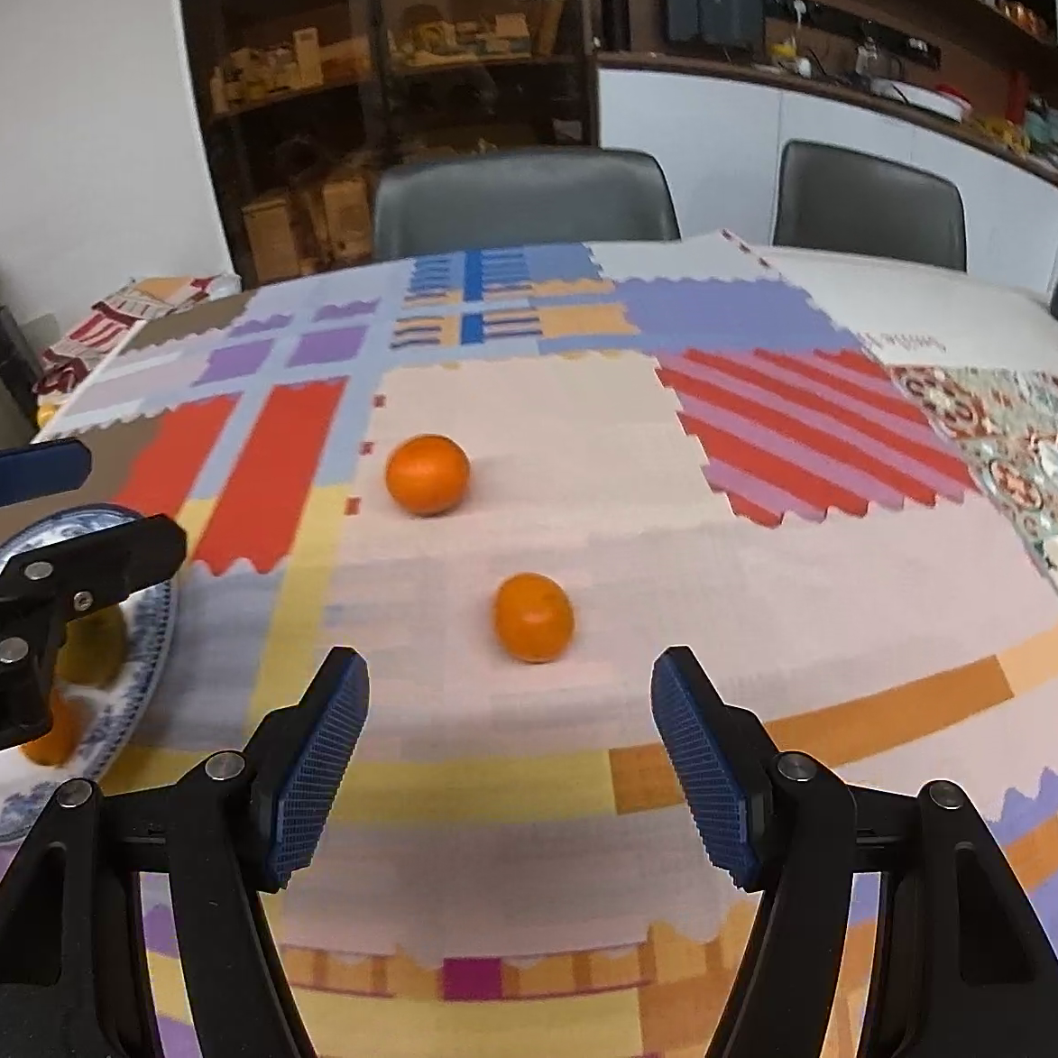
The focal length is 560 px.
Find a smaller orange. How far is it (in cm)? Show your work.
Pixel: (534, 620)
Edges: (534, 574), (534, 662)
Size in the image = 662 − 574 = 88 px
True size ≈ 3.2 cm
Depth = focal length × true size ÷ size in the image = 560 × 3.2 ÷ 88 = 20.4 cm
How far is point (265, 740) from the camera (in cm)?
8.0
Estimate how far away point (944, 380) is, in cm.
35.1
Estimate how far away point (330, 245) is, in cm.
119.3
